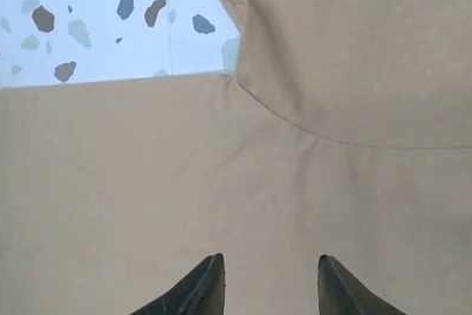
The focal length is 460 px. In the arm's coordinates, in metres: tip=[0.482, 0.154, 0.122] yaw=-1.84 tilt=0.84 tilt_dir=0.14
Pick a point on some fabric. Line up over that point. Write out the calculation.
Fabric: pixel (447, 150)
Spot straight below the gripper: (352, 223)
Offset right in the picture ≈ 0.046 m
Offset up in the picture ≈ 0.037 m
Picture right, in the arm's axes = (cos(yaw), sin(yaw)) = (cos(-1.84), sin(-1.84)) = (-0.266, -0.964)
Picture up, in the arm's axes = (-sin(yaw), cos(yaw)) = (0.964, -0.266)
Move = offset right * picture right + offset up * picture up = 0.046 * (-0.266, -0.964) + 0.037 * (0.964, -0.266) = (0.023, -0.054) m
Goal = tip + move = (0.482, 0.154) + (0.023, -0.054) = (0.505, 0.100) m
Length of the move = sqrt(0.023^2 + (-0.054)^2) = 0.059 m
Lined up already (within 0.02 m)? 0.059 >= 0.02, so no
